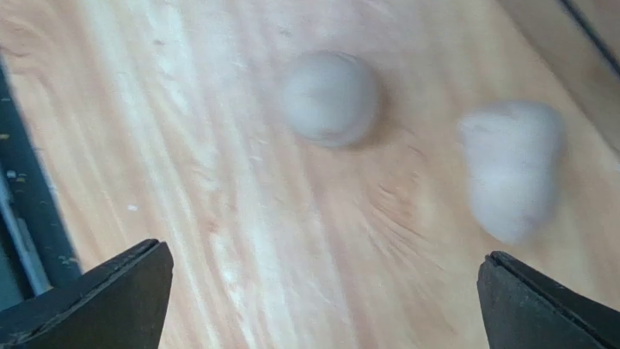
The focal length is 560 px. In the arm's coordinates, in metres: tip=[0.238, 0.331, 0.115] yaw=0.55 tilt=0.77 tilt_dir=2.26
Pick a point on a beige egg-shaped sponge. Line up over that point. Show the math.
Beige egg-shaped sponge: at (331, 85)
Where the gripper would land: (358, 209)
Offset right in the picture ≈ -0.004 m
Offset up in the picture ≈ 0.051 m
Picture right, in the arm's axes = (cos(yaw), sin(yaw)) = (cos(0.55), sin(0.55)) = (0.853, 0.523)
Picture up, in the arm's axes = (-sin(yaw), cos(yaw)) = (-0.523, 0.853)
Move = offset right × picture right + offset up × picture up = -0.004 × (0.853, 0.523) + 0.051 × (-0.523, 0.853) = (-0.030, 0.041) m
Target = tip + move = (0.238, 0.331) + (-0.030, 0.041) = (0.208, 0.372) m
Distance to move = √((-0.030)² + 0.041²) = 0.051 m
Lined up before moving (within 0.02 m)? 0.051 ≥ 0.02, so no
